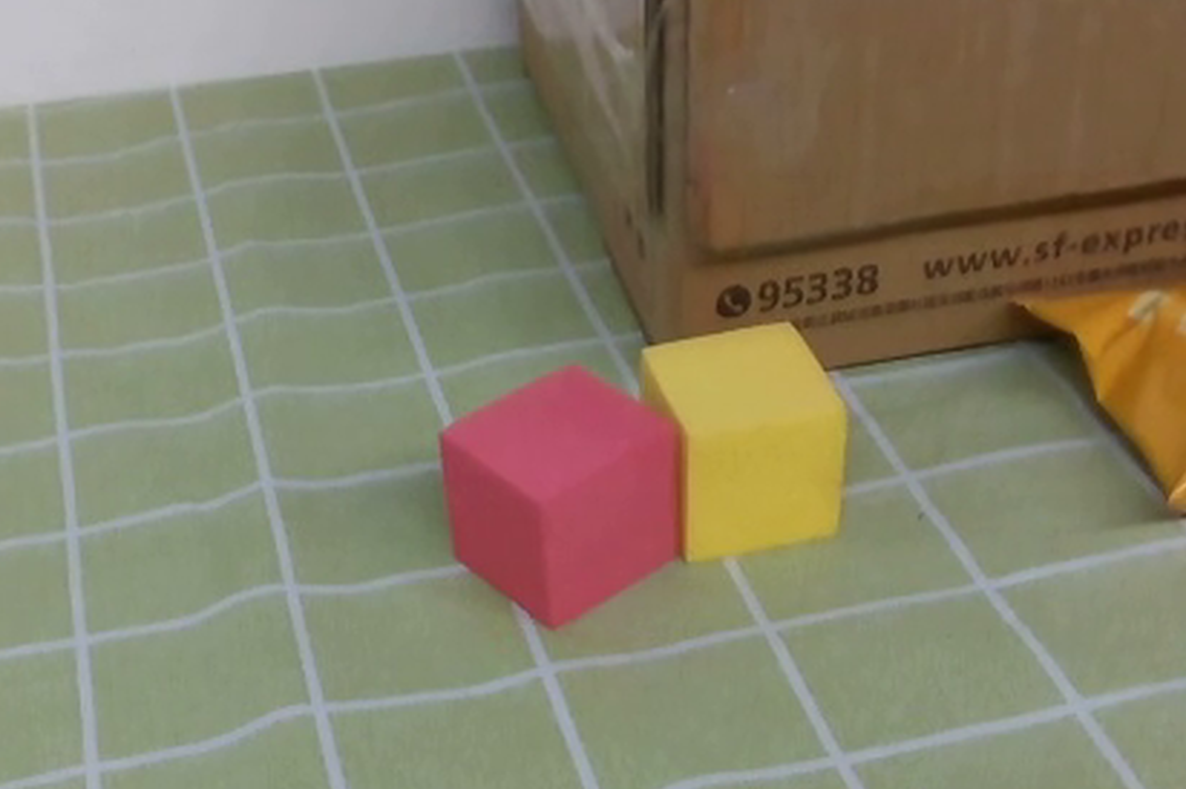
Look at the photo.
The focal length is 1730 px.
the pink block located at (x=562, y=476) est. width (centimeters) ... 6
estimated width of the yellow block located at (x=747, y=393) (centimeters) ... 4
object length the yellow block located at (x=747, y=393) (centimeters) ... 5
sensor-to-pink block located at (x=562, y=476) distance (centimeters) ... 37
